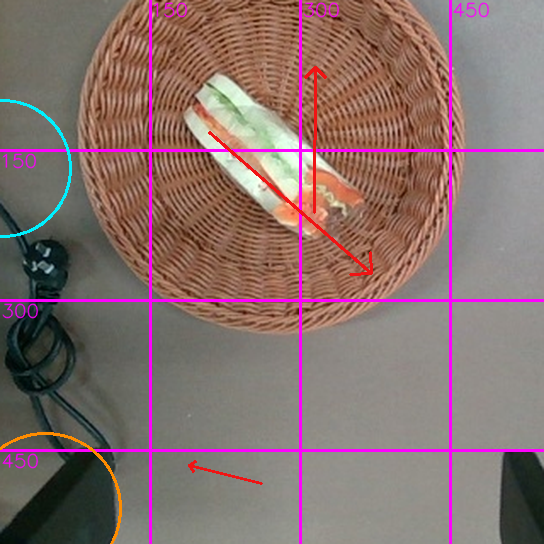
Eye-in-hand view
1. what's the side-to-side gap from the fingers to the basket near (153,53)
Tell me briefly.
Roughly 148 millimeters to the left.
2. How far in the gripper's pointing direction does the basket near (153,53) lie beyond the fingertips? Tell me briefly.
Approx. 381 millimeters.
